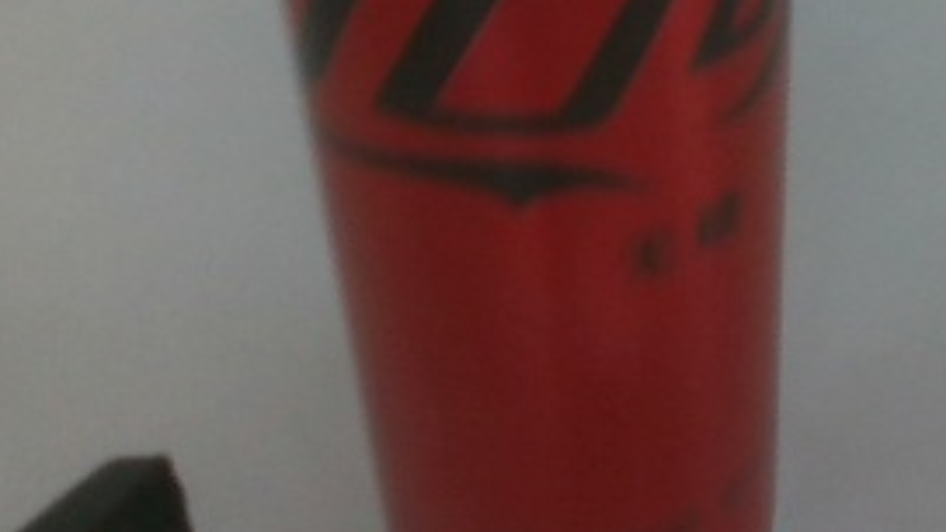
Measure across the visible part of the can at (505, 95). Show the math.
True span ≈ 5.5 cm
Edges: (304, 95), (784, 95)
Apparent span = 784 − 304 = 480 px
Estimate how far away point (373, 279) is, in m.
0.18
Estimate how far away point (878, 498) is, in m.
0.24
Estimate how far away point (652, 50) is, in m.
0.16
